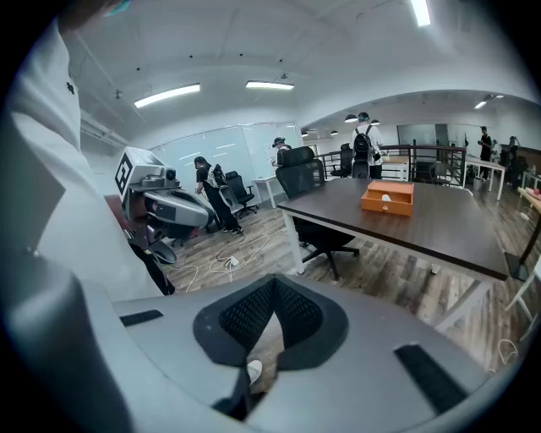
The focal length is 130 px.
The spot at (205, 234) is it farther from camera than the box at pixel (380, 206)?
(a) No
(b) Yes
b

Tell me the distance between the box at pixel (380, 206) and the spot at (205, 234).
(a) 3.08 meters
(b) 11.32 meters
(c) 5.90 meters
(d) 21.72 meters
a

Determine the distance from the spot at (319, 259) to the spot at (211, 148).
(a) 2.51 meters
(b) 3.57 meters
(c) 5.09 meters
b

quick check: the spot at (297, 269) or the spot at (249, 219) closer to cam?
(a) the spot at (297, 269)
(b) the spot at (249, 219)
a

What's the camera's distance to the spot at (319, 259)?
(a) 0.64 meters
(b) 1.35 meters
b

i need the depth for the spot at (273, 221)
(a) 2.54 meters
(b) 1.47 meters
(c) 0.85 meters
a

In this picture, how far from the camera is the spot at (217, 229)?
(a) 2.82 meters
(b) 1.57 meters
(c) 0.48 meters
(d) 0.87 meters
a

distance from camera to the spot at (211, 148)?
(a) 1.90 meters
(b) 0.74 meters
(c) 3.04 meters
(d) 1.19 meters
c

